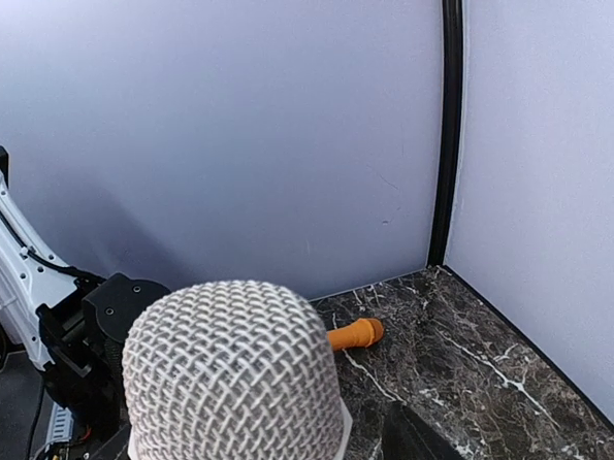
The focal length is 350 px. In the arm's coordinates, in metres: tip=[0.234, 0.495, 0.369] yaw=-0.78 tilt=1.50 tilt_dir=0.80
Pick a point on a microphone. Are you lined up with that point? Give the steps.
Microphone: pixel (238, 413)
Where the gripper would land, going straight down: (275, 427)
Gap right in the picture ≈ -0.004 m
Gap up in the picture ≈ -0.020 m (measured in the arm's xy plane; from this camera angle, the point appears above the landing spot)
Picture right, in the arm's axes = (cos(yaw), sin(yaw)) = (cos(-0.78), sin(-0.78)) = (0.711, -0.703)
Picture up, in the arm's axes = (-sin(yaw), cos(yaw)) = (0.703, 0.711)
Move = gap right × picture right + gap up × picture up = -0.004 × (0.711, -0.703) + (-0.020) × (0.703, 0.711) = (-0.017, -0.011) m
Goal = tip + move = (0.234, 0.495) + (-0.017, -0.011) = (0.217, 0.484) m
Distance to move = √((-0.017)² + (-0.011)²) = 0.02025 m
Lined up (within 0.02 m)? 0.02025 ≥ 0.02, so no
